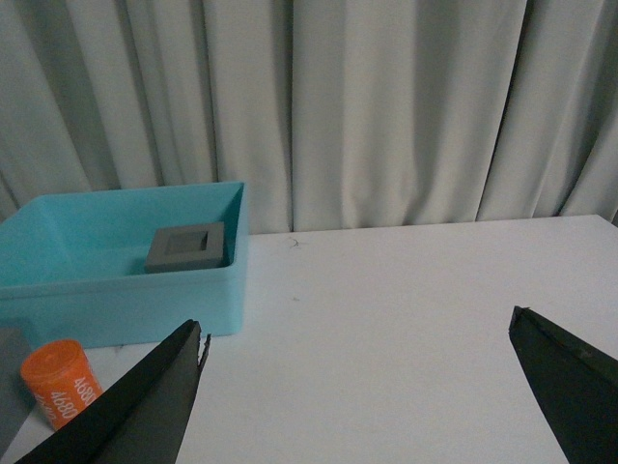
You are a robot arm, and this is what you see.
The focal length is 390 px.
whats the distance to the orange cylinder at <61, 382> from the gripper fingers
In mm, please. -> 323 millimeters in a straight line.
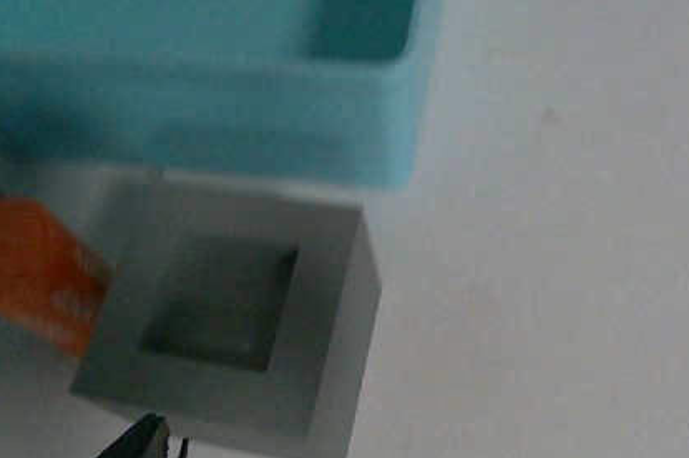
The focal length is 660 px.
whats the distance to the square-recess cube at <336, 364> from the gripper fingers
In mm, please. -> 145 millimeters in a straight line.
